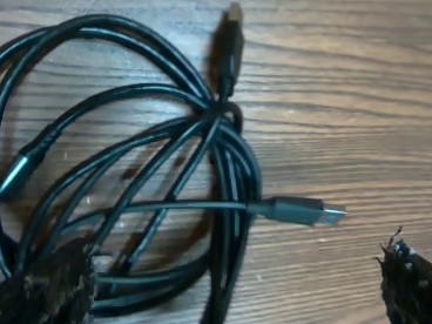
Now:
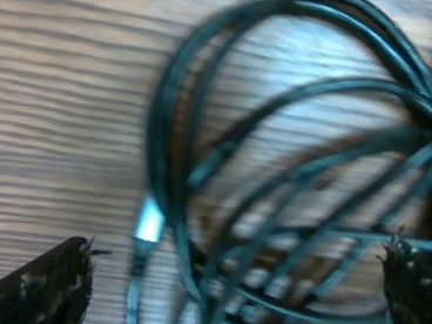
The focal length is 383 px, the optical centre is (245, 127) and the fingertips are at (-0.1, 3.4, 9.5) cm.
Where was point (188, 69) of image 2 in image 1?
out of view
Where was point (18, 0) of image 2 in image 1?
out of view
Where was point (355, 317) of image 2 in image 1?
[173, 270]
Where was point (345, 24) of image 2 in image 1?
[127, 43]
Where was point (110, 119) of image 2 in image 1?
out of view
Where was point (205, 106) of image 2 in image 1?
[11, 121]
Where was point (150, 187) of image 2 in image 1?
out of view
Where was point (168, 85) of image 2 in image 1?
out of view
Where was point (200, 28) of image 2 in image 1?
out of view
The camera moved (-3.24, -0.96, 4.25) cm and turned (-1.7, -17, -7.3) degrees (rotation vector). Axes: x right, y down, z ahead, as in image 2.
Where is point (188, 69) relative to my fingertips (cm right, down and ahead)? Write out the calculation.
Match in image 1: out of view, so can't triangulate
Depth ≈ 14.4 cm
Right of the camera = (x − centre x) × depth ÷ focal length = (188 − 245) × 14.4 ÷ 383 = -2.1 cm
Down from the camera = (y − centre y) × depth ÷ focal length = (69 − 127) × 14.4 ÷ 383 = -2.2 cm
Offset = (right, down, depth) − fingertips = (-2.1, -2.2, 14.4) − (-0.1, 3.4, 9.5) = (-2.0, -5.6, 4.9) cm
Between the fingers? no
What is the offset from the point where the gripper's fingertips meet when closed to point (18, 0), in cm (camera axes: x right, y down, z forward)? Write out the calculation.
Match in image 1: out of view, so can't triangulate
Depth ≈ 14.1 cm
Right of the camera = (x − centre x) × depth ÷ focal length = (18 − 245) × 14.1 ÷ 383 = -8.4 cm
Down from the camera = (y − centre y) × depth ÷ focal length = (0 − 127) × 14.1 ÷ 383 = -4.7 cm
Offset = (right, down, depth) − fingertips = (-8.4, -4.7, 14.1) − (-0.1, 3.4, 9.5) = (-8.3, -8.1, 4.6) cm
Between the fingers? no
